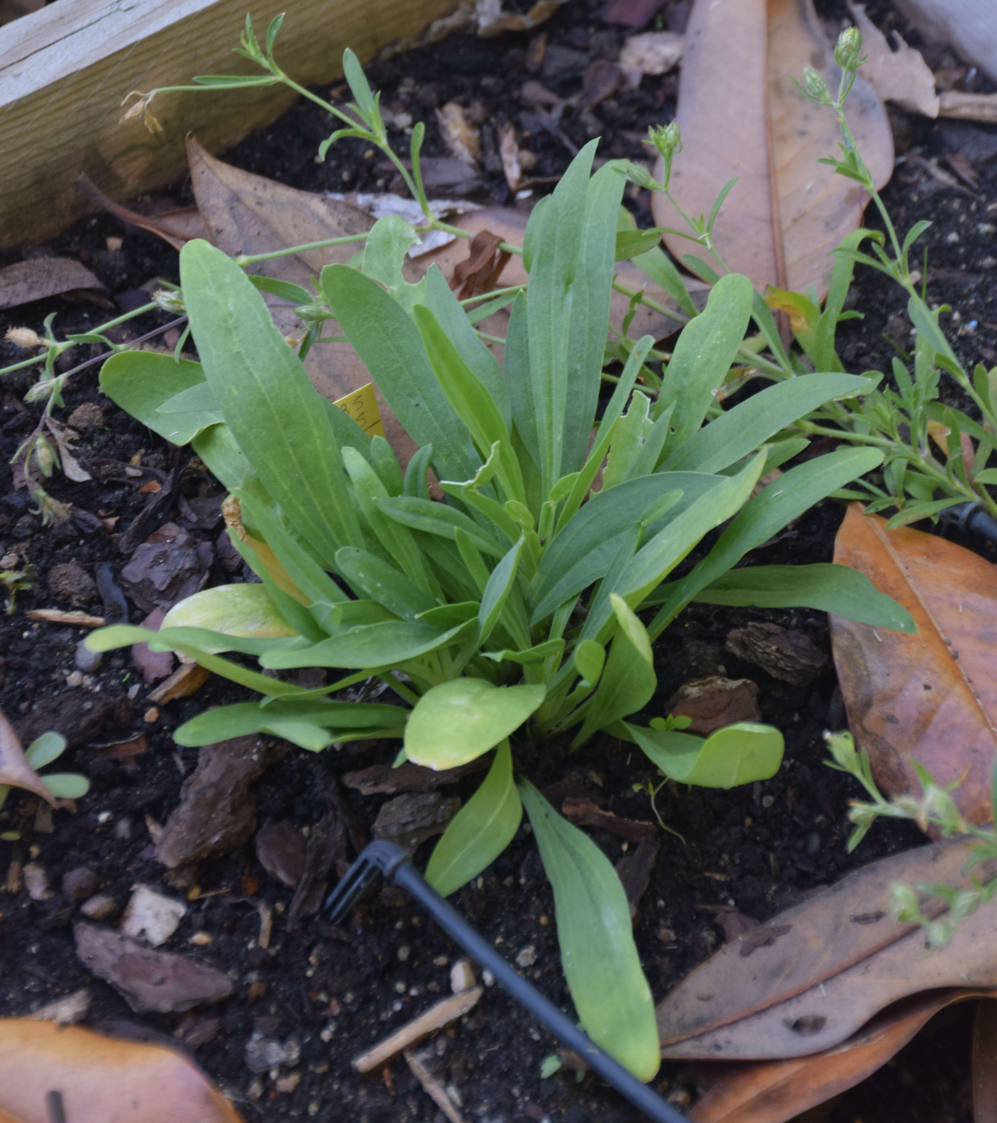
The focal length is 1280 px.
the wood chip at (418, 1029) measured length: 3.8 cm.
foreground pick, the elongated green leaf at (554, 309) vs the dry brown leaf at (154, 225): The elongated green leaf.
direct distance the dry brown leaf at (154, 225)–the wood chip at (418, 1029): 30.1 cm.
